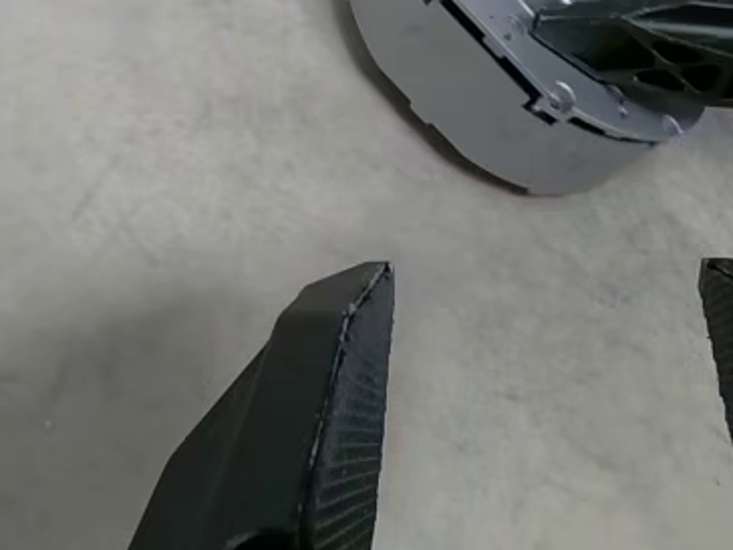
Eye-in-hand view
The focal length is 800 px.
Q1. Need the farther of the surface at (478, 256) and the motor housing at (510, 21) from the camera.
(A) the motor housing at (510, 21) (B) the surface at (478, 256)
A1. (B) the surface at (478, 256)

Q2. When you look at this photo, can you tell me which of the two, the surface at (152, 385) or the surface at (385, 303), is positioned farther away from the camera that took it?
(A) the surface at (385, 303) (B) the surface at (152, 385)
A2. (B) the surface at (152, 385)

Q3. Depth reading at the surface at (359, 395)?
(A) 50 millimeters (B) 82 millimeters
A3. (B) 82 millimeters

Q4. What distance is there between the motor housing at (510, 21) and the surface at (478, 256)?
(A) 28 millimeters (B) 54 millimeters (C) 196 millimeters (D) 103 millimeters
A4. (B) 54 millimeters

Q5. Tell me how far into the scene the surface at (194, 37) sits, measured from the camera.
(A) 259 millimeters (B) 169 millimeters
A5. (B) 169 millimeters

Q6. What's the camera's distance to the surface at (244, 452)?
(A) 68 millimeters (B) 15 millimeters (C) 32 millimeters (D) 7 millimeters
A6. (A) 68 millimeters

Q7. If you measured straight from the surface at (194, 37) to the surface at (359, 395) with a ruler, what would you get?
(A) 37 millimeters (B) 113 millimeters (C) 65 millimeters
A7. (B) 113 millimeters

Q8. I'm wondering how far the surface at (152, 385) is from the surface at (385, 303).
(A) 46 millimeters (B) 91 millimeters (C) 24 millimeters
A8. (A) 46 millimeters

